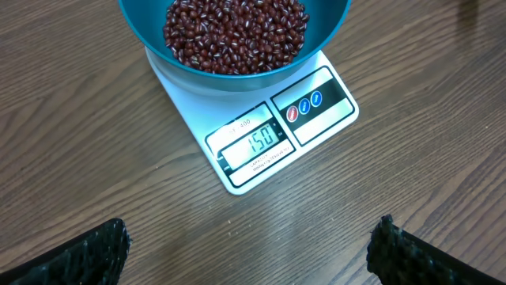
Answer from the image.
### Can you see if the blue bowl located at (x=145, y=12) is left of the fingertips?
Yes.

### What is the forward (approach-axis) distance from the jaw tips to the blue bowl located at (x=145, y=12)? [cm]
15.4

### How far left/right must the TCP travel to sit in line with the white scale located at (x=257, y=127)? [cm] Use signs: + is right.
+0.3

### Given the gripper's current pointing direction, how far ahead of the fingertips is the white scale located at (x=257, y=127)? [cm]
15.3

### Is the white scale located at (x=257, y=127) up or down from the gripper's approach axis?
down

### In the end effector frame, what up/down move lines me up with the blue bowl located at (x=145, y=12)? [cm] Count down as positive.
-7.7

